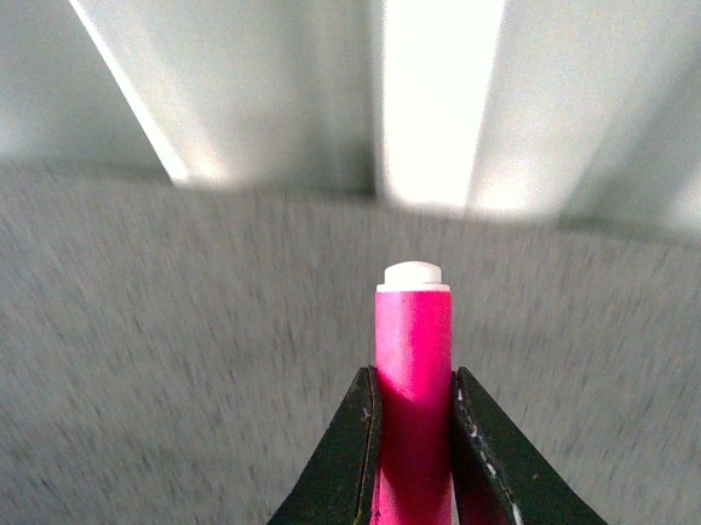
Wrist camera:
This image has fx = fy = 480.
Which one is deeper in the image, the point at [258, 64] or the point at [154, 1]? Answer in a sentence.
Seen from the camera, of the point at [154, 1] and the point at [258, 64] the further one is the point at [258, 64].
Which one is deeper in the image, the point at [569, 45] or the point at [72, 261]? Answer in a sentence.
Seen from the camera, of the point at [72, 261] and the point at [569, 45] the further one is the point at [72, 261].
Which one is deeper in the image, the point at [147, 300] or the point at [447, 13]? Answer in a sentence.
Seen from the camera, of the point at [447, 13] and the point at [147, 300] the further one is the point at [147, 300].
